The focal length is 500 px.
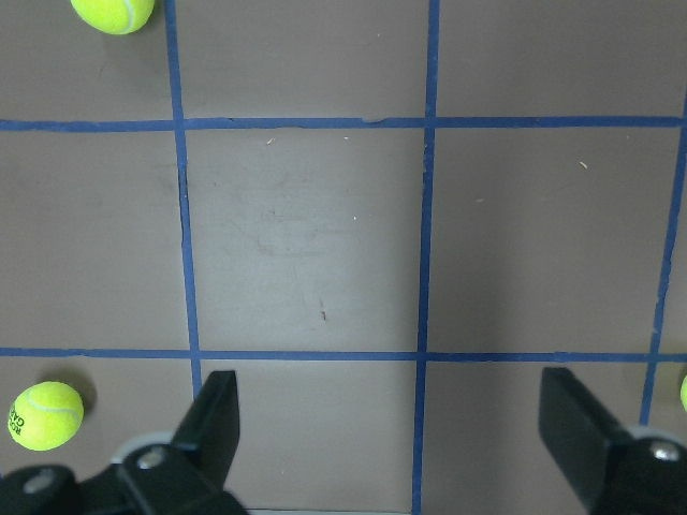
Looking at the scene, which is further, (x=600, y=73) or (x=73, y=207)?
(x=73, y=207)

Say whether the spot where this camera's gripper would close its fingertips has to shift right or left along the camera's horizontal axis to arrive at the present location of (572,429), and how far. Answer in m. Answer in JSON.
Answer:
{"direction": "right", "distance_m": 0.042}

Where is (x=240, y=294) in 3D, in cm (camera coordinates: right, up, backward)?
(-11.4, -4.0, -51.5)

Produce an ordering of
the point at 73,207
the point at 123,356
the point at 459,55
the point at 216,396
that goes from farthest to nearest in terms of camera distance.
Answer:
the point at 123,356, the point at 73,207, the point at 459,55, the point at 216,396

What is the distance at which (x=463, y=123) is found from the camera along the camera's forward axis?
1.548 feet

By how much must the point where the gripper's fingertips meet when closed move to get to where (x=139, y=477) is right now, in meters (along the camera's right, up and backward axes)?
(-0.051, -0.002, 0.067)

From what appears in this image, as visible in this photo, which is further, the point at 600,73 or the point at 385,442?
the point at 385,442

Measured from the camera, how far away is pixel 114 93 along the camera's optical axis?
47.3 cm

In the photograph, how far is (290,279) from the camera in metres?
0.510

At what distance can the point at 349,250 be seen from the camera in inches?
19.75

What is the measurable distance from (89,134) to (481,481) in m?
0.545

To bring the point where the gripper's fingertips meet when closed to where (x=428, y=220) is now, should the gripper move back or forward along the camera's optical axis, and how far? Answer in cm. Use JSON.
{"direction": "forward", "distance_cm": 33.4}

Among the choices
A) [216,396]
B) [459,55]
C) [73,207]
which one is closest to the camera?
[216,396]

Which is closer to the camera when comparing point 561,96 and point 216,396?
point 216,396

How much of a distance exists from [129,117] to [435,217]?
0.309m

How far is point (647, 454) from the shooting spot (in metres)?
0.098

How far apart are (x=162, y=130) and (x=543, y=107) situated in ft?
1.181

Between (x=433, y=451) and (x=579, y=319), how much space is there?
210mm

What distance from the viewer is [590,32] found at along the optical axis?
45.2 centimetres

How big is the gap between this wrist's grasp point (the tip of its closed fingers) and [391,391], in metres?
0.392

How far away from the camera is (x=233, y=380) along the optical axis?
0.141 meters

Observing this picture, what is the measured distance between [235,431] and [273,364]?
1.307 ft

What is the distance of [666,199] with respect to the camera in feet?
1.584

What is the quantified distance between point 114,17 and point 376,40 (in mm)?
223

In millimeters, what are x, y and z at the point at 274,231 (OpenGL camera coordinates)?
(-78, 24, -499)

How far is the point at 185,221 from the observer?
0.499 metres

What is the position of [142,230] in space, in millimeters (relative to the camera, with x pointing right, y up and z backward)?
(-210, 26, -502)
